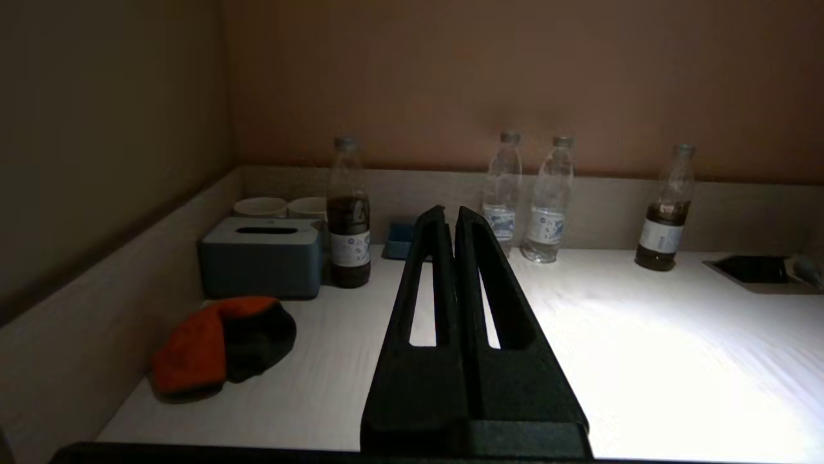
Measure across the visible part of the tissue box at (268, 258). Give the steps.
Actual size ≈ 16.5 cm
Opposite edges: (199, 258), (322, 258)
Apparent size = 322 - 199 = 123 px
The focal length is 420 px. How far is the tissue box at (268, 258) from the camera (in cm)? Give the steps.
Distance from the camera = focal length * actual size / apparent size = 420 * 16.5 / 123 = 56.3 cm
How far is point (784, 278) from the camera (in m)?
0.752
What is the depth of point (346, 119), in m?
0.731
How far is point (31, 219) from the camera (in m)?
0.319
